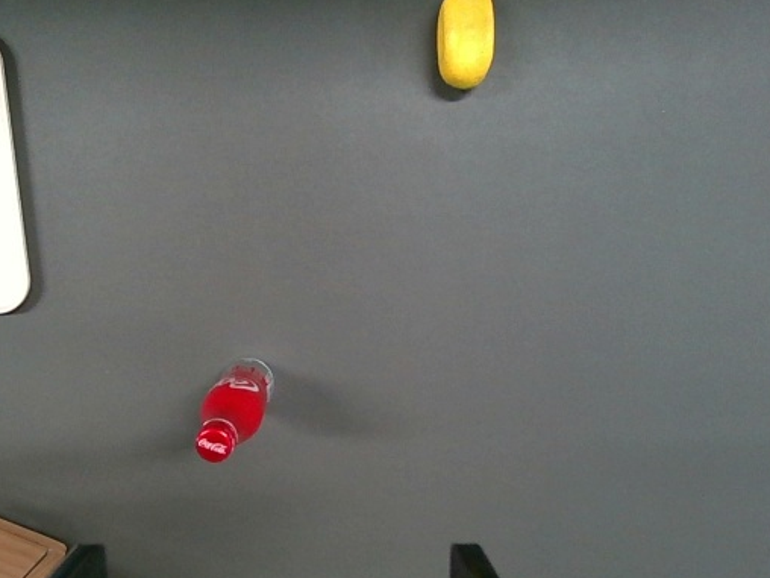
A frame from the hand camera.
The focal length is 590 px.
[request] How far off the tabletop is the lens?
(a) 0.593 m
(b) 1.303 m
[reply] a
